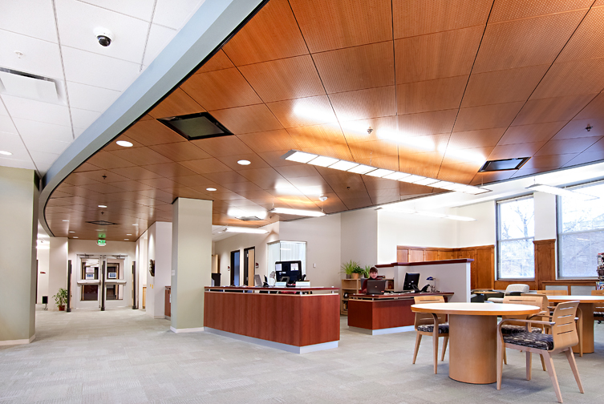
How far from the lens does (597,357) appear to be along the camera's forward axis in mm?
6188

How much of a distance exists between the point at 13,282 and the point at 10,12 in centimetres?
627

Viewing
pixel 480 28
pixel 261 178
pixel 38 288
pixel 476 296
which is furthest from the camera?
pixel 38 288

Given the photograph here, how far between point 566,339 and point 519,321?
60cm

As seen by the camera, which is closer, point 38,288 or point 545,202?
point 545,202

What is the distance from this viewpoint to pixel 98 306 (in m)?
18.5

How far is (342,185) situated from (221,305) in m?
3.81

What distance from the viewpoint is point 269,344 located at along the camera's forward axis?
742cm

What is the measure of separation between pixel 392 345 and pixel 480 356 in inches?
115

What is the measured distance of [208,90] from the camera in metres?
4.20

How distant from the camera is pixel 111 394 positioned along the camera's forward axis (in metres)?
4.46

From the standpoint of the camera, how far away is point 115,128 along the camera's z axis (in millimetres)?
5074

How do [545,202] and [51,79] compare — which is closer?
[51,79]

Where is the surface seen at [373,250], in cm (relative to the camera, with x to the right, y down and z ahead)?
(244, 166, 1389)

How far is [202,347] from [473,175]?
5999 millimetres

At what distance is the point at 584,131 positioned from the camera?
213 inches

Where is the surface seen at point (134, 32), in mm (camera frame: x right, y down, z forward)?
(-1472, -1490, 3572)

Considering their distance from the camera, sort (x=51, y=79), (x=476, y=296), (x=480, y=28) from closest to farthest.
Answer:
1. (x=480, y=28)
2. (x=51, y=79)
3. (x=476, y=296)

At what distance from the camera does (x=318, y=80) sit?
3.98 meters

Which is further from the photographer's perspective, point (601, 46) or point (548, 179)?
point (548, 179)

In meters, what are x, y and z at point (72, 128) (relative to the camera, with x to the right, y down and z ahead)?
(-3.29, -1.05, 5.84)

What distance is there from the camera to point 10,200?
796cm

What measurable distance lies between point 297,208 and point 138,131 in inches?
250
